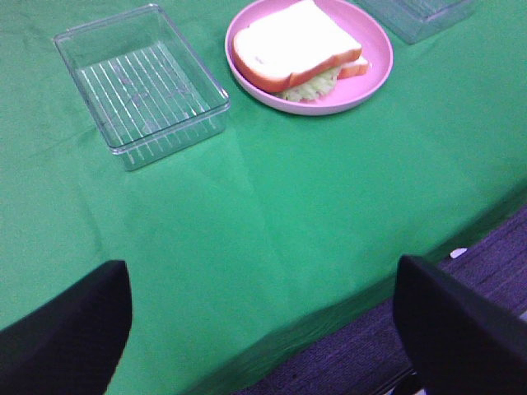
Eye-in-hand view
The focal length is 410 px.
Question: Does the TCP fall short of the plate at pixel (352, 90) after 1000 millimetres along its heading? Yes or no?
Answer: no

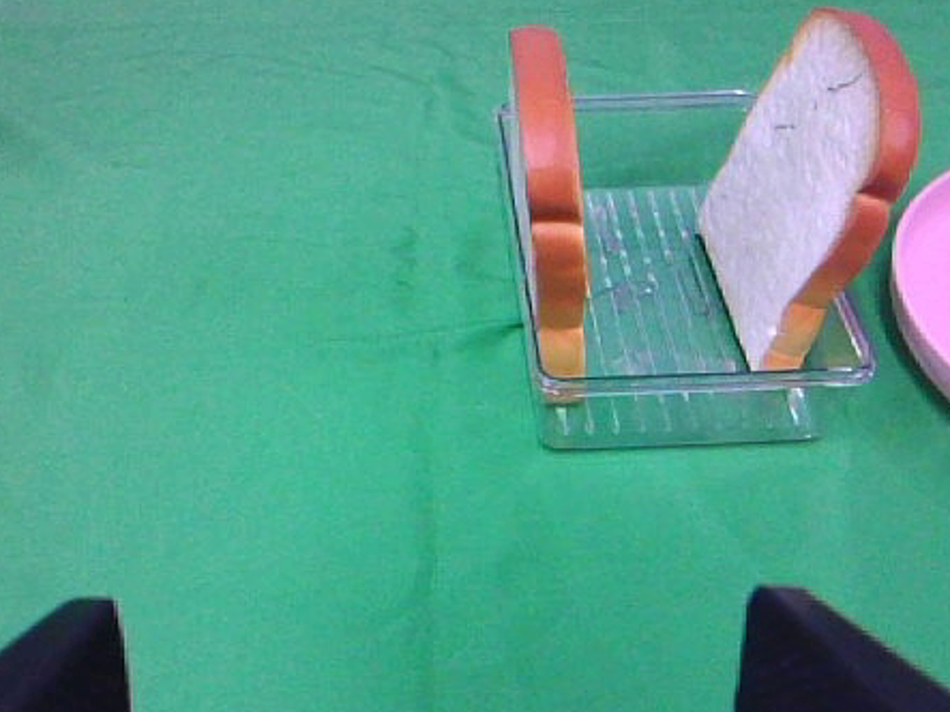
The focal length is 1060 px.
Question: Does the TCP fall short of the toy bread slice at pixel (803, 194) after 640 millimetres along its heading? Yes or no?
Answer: no

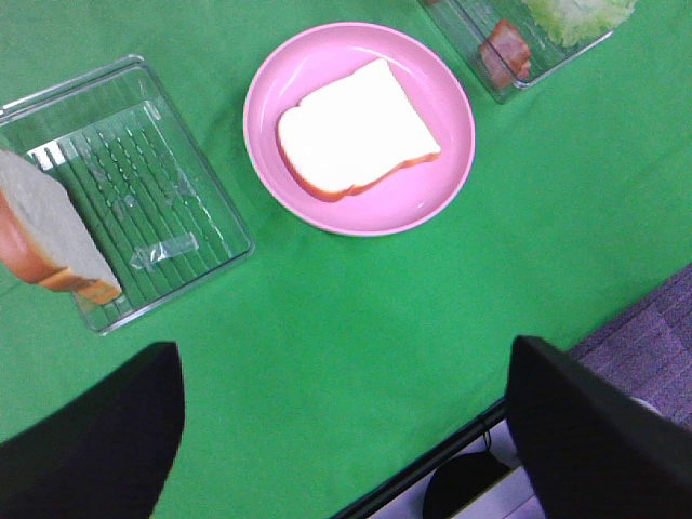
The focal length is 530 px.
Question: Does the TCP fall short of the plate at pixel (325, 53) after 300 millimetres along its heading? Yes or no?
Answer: yes

